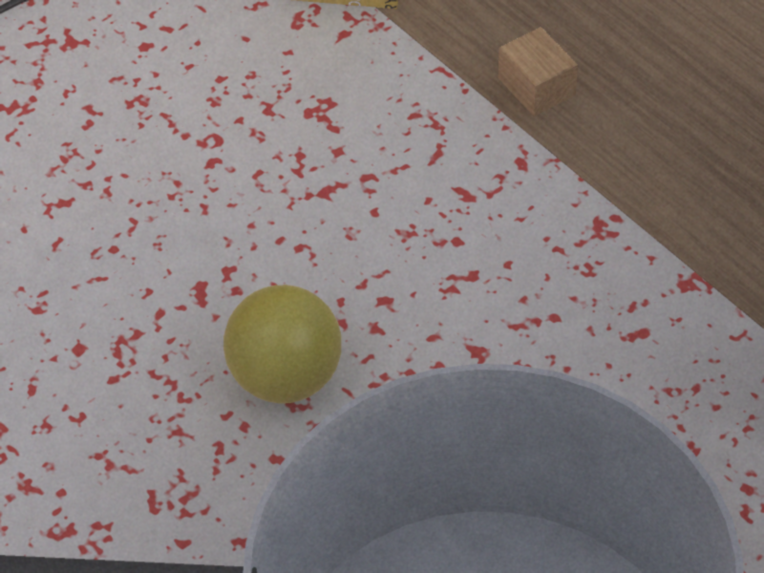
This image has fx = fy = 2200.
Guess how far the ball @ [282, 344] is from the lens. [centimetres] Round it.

approx. 103cm

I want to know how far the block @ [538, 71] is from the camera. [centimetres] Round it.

approx. 116cm

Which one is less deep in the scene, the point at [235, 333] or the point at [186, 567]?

the point at [186, 567]

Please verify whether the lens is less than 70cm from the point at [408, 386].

no

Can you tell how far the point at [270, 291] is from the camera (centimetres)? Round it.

approx. 104cm

